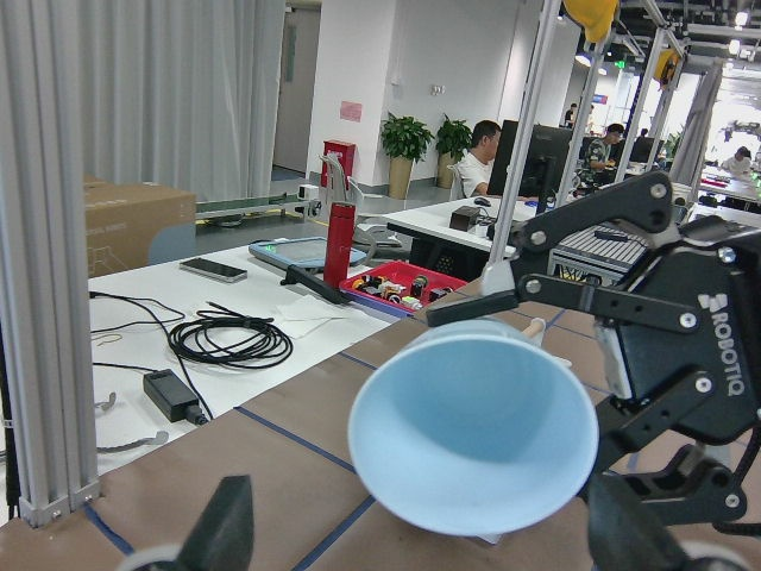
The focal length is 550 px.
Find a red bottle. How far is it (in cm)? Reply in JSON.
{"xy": [341, 213], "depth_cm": 137.5}
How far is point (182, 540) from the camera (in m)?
0.532
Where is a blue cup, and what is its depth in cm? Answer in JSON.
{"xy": [473, 427], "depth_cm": 24.1}
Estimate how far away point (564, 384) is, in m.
0.192
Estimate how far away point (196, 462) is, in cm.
63.8
